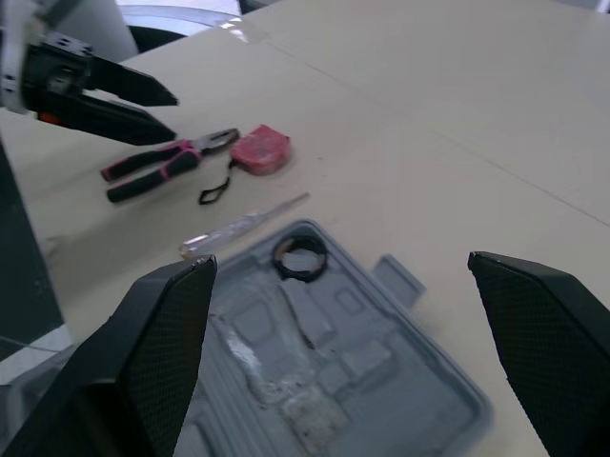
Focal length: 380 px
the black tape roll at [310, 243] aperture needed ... 4.4 cm.
